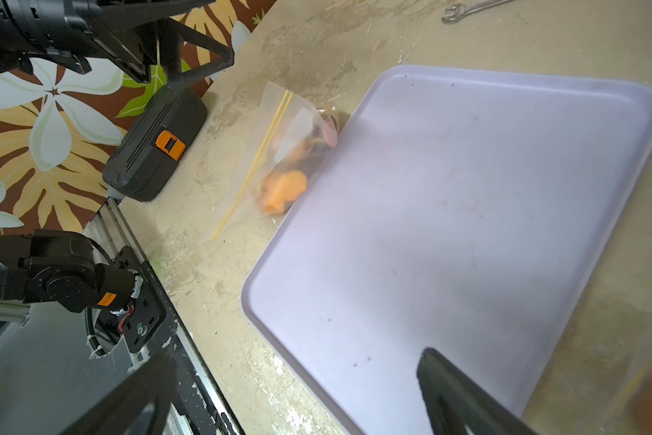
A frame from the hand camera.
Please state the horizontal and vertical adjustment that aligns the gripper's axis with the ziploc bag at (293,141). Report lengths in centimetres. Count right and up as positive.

[-0.5, +3.5]

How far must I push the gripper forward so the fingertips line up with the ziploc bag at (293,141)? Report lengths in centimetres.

24.3

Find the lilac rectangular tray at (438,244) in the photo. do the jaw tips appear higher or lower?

lower

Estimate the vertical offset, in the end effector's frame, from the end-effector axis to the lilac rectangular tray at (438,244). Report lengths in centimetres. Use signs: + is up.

-4.3

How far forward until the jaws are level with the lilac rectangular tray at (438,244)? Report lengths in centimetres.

15.2

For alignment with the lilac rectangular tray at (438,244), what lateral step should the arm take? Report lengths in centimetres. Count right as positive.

+14.2

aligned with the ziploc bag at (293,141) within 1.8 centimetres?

no

